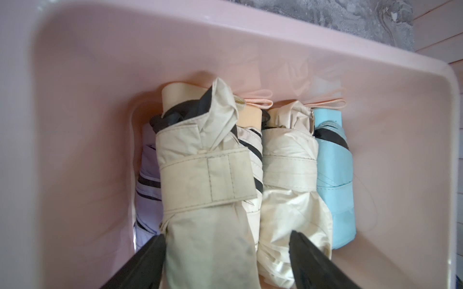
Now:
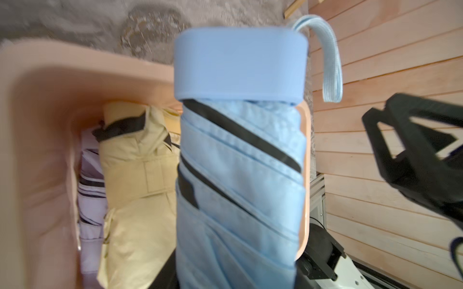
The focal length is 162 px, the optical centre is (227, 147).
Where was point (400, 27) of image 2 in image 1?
out of view
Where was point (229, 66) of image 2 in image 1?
moved
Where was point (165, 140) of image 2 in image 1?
[232, 130]
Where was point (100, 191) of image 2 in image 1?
[156, 192]
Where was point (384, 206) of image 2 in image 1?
out of view
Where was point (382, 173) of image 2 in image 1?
moved
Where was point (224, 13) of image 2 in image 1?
out of view
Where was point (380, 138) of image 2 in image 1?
moved
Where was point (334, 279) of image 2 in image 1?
out of view
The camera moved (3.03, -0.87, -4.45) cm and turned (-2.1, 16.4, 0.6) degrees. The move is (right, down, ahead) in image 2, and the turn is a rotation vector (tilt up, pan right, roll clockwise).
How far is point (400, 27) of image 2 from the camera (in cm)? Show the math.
Match in image 1: out of view, so can't triangulate
Estimated depth ≈ 38.3 cm
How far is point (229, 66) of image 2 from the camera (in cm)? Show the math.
Match in image 1: it moved, so can't triangulate
Estimated depth ≈ 5.2 cm
